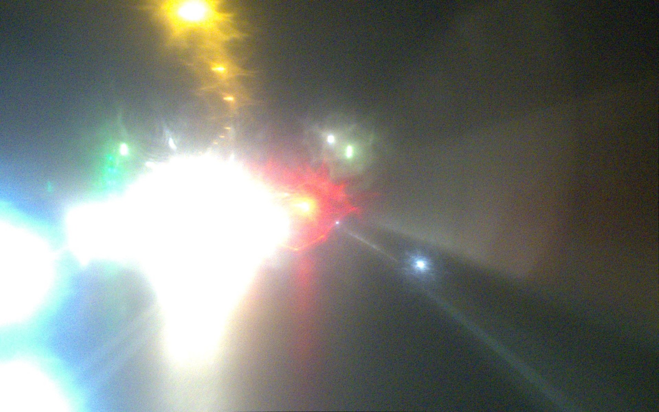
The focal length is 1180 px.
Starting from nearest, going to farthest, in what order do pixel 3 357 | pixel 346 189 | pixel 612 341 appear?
1. pixel 612 341
2. pixel 3 357
3. pixel 346 189

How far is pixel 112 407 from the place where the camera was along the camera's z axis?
28.4 feet

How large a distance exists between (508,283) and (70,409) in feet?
36.6

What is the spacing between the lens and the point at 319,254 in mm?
28995

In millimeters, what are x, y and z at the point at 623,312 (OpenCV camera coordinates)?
(3144, 1164, 12477)

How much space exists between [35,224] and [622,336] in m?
6.28

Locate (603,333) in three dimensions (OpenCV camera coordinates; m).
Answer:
(2.69, 1.27, 11.45)

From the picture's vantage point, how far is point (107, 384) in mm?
9278

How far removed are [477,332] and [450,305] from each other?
3087mm

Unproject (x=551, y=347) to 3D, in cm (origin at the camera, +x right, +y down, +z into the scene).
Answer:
(199, 129, 1045)

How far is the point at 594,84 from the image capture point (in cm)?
1431

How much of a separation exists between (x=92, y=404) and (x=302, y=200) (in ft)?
67.3

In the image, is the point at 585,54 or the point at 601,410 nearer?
the point at 601,410

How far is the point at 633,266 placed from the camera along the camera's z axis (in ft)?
40.8

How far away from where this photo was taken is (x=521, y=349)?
36.6 ft

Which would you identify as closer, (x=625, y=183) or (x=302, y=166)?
(x=625, y=183)

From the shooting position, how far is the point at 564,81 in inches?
597

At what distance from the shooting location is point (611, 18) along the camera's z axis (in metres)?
13.0

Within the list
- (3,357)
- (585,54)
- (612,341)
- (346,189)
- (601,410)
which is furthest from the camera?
(346,189)

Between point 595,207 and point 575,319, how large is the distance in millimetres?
1733

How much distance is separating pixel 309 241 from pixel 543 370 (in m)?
19.1

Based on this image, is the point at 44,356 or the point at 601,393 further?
the point at 44,356

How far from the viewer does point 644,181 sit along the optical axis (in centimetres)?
1185
